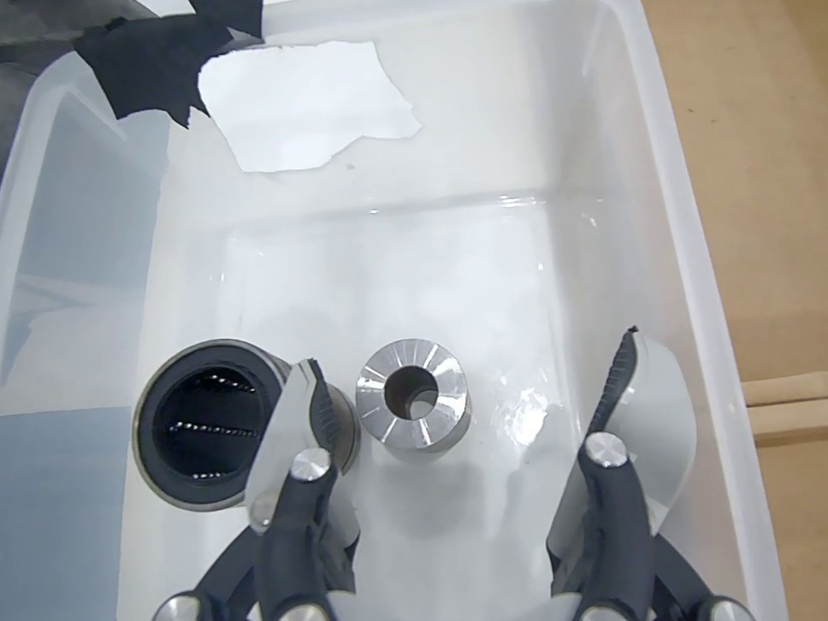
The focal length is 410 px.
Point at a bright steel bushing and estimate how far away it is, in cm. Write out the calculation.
Pixel: (412, 387)
Edge pixels: (356, 395), (468, 395)
Apparent size = 468 - 356 = 112 px
Physical size ≈ 3.8 cm
Depth = focal length * physical size / apparent size = 410 * 3.8 / 112 = 13.9 cm
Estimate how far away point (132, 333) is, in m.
0.185
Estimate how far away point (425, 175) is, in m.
0.191
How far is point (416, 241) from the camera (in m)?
0.208
